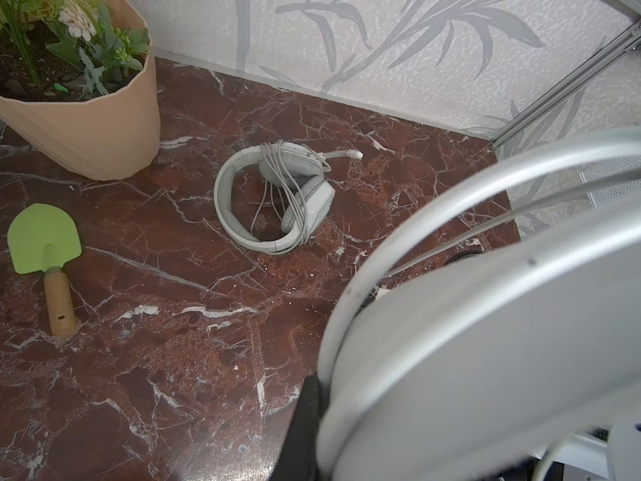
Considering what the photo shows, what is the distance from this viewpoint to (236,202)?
20.07 inches

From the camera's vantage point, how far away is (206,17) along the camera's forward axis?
0.530 meters

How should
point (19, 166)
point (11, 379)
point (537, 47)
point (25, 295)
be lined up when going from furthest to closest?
point (537, 47), point (19, 166), point (25, 295), point (11, 379)

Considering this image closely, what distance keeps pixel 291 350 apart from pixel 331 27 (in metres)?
0.600

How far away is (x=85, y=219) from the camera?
423 millimetres

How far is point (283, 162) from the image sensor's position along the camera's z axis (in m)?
0.459

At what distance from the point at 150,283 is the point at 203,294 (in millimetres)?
76

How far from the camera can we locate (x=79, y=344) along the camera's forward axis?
0.375 meters

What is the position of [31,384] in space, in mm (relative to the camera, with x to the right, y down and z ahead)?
(-362, 168, 349)

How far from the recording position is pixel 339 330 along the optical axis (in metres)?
0.080

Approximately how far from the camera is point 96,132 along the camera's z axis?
1.097 ft

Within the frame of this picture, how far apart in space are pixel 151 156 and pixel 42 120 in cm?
17.0

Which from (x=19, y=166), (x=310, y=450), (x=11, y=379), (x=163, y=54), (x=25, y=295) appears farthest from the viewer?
(x=163, y=54)

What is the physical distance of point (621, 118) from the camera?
1.984 ft

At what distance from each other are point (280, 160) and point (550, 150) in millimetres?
425

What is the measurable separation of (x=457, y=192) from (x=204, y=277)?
1.494 ft

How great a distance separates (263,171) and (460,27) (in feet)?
1.704

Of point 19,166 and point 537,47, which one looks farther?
point 537,47

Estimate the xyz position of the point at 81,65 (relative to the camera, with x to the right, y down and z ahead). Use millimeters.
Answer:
(-287, -196, 332)

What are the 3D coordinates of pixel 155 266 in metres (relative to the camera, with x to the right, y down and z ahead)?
(-0.260, 0.038, 0.434)

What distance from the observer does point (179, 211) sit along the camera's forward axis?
47.1 cm

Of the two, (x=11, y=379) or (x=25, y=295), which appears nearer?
(x=11, y=379)

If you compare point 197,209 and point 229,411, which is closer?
point 229,411
